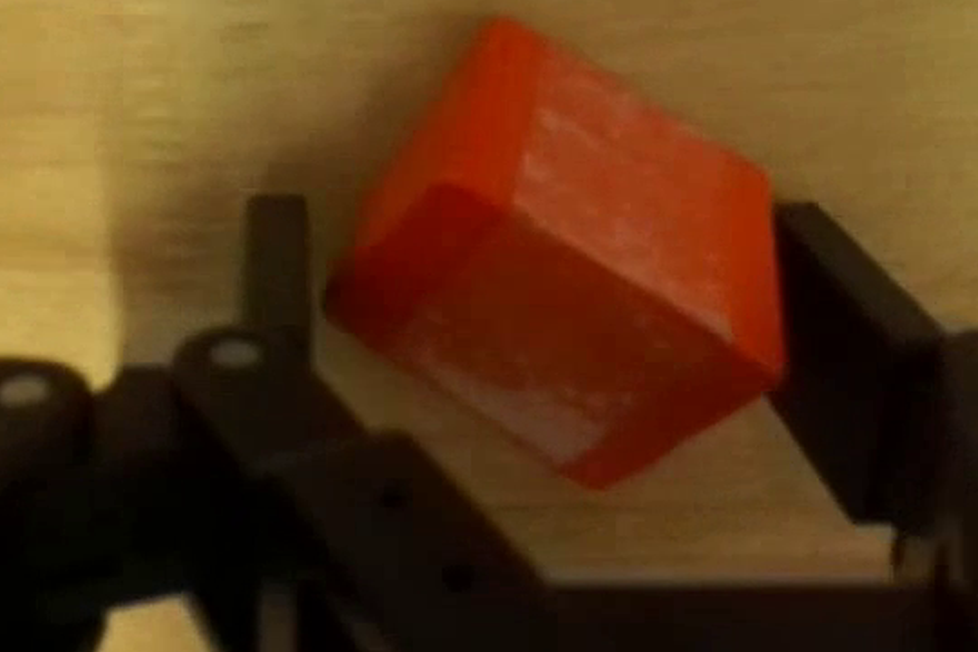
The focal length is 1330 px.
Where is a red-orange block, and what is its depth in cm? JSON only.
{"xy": [587, 247], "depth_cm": 13.6}
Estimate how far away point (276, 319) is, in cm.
13.2
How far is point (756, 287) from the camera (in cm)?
14.4
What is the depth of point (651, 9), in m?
0.16
